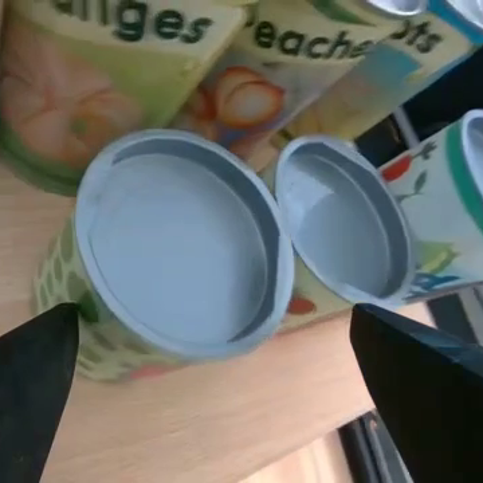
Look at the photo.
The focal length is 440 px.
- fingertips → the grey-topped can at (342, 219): 68 millimetres
